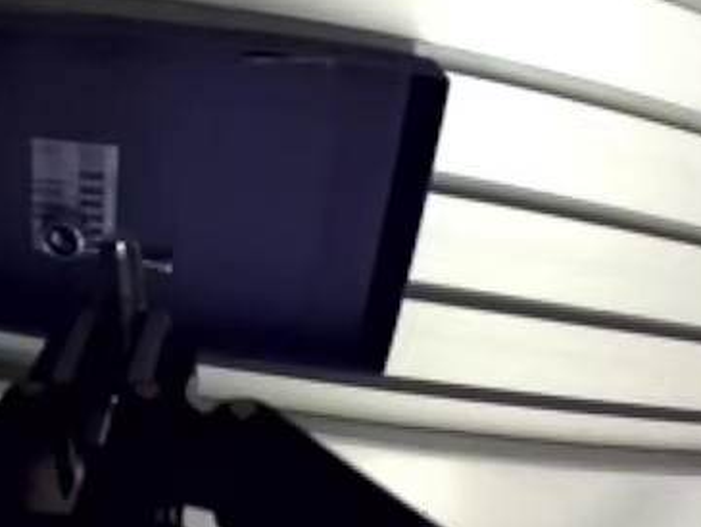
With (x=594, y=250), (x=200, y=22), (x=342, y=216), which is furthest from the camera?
(x=594, y=250)

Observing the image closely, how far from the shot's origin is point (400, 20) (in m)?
0.26

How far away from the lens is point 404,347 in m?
0.33

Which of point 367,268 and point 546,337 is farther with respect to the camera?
point 546,337

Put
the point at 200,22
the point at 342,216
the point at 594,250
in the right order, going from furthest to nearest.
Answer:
the point at 594,250
the point at 342,216
the point at 200,22

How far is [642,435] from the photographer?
371 mm

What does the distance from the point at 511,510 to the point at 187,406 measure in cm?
28.8

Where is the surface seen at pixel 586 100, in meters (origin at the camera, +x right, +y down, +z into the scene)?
(0.098, -0.066, 0.288)

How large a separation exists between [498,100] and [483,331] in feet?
0.35

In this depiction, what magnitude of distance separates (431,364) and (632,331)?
10.1 centimetres

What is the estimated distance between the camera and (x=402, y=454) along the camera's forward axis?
1.148 ft

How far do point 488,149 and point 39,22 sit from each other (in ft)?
0.58

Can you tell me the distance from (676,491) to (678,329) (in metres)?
0.10

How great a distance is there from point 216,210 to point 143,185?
0.03 metres

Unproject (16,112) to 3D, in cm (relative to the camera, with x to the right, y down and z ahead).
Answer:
(-12.9, -5.9, 26.1)

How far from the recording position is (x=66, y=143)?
268 millimetres

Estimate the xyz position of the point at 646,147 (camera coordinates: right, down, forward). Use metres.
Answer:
(0.127, -0.049, 0.294)

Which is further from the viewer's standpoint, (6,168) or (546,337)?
(546,337)

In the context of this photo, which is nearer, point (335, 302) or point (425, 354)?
point (335, 302)

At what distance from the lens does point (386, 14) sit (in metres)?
0.26

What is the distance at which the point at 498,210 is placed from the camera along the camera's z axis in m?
0.30

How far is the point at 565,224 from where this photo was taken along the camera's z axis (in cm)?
30.8

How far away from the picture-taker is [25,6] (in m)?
0.25
